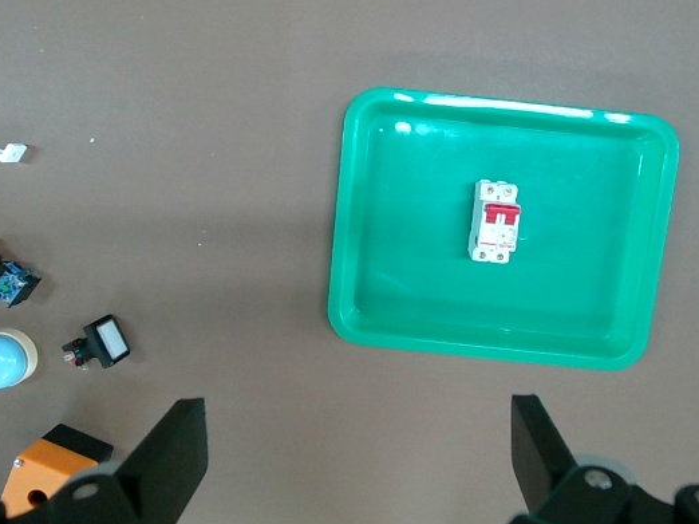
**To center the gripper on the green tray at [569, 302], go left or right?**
Right

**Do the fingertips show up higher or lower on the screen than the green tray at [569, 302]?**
Lower

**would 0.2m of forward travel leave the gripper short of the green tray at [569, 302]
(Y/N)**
Y

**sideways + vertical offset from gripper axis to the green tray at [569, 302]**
Right 0.204m, down 0.077m

